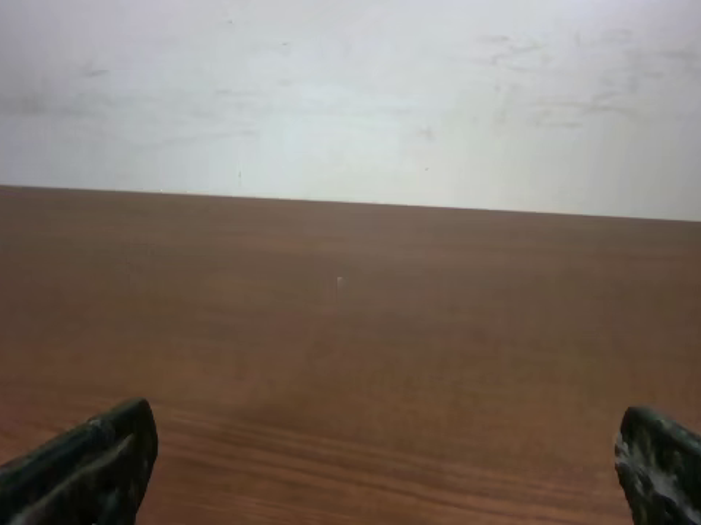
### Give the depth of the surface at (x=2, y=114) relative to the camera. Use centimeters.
74.1 cm

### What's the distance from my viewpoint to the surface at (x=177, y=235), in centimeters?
59.7 cm

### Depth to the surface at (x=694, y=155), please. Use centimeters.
50.7 cm

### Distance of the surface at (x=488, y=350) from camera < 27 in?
yes

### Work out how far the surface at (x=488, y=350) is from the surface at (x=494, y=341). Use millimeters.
12 mm

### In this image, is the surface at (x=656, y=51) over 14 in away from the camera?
yes

